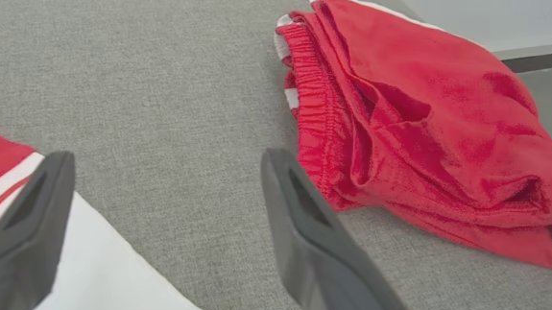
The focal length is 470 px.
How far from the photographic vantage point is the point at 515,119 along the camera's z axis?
0.289m

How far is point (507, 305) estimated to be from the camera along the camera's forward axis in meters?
0.234

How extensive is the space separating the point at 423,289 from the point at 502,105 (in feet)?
0.415

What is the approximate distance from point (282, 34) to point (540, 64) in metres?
0.841

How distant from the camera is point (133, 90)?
10.63 inches

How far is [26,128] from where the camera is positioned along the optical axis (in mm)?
235

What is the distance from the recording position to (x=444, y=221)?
0.235 m

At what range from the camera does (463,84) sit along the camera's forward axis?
28.6 centimetres

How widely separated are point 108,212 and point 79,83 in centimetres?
9.7

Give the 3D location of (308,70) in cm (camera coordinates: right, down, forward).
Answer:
(1.6, -4.5, 25.1)

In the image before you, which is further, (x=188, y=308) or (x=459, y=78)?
(x=459, y=78)

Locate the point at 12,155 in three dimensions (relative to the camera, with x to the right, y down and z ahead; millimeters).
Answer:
(-128, 0, 207)

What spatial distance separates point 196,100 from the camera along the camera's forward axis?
0.900ft

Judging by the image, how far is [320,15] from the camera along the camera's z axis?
0.275 meters

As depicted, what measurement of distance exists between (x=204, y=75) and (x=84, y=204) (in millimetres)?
119

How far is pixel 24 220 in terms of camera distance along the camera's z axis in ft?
0.264

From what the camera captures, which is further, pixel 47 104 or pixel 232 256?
pixel 47 104

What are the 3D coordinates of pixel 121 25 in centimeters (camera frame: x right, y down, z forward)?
(-10.9, -9.3, 31.7)

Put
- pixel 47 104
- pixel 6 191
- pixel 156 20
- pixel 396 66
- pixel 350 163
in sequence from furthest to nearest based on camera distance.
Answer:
pixel 156 20 > pixel 396 66 > pixel 47 104 > pixel 350 163 > pixel 6 191

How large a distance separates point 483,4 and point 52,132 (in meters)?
0.716

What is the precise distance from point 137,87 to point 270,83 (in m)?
0.083

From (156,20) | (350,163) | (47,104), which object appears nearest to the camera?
(350,163)

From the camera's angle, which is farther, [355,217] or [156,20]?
[156,20]
